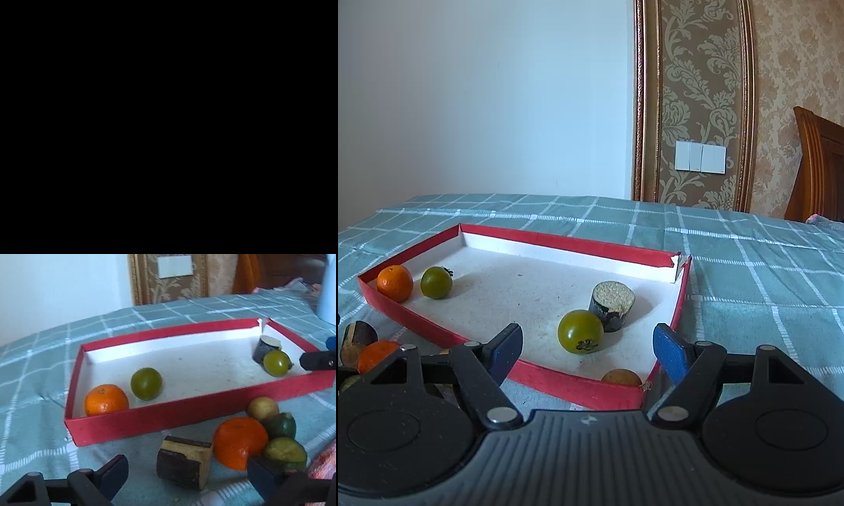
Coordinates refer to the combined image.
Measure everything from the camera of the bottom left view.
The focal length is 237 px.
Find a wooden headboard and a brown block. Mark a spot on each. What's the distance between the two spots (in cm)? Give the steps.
Wooden headboard: pixel (274, 258), depth ≈ 119.4 cm
Brown block: pixel (183, 465), depth ≈ 15.3 cm
Gap in the image plane ≈ 106.6 cm
Depth gap = 119.4 - 15.3 = 104.1 cm
Distance = sqrt(gap in the image plane^2 + depth gap^2) = sqrt(106.6^2 + 104.1^2) = 149.0 cm
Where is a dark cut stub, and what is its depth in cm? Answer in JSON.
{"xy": [268, 347], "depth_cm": 30.0}
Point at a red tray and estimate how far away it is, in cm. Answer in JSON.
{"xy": [163, 419], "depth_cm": 20.9}
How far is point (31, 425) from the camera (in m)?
0.225
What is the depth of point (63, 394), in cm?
27.4
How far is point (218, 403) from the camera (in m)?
0.215
